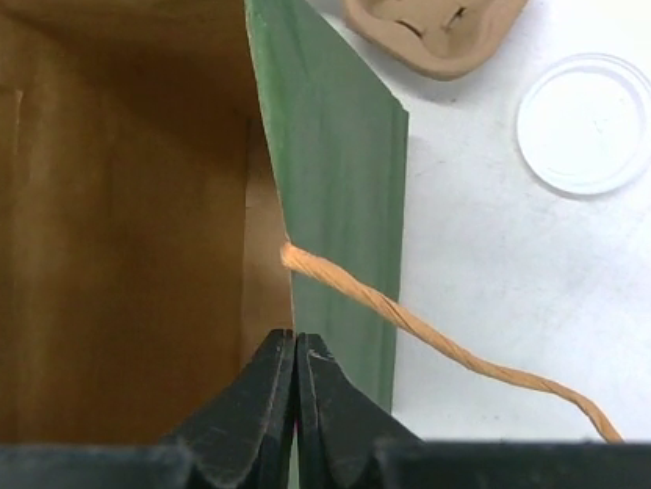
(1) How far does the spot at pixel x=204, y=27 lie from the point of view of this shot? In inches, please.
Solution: Around 8.1 inches.
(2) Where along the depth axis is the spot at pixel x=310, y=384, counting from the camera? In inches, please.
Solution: Around 4.1 inches.
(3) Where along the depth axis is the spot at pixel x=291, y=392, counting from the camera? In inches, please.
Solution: Around 4.2 inches.
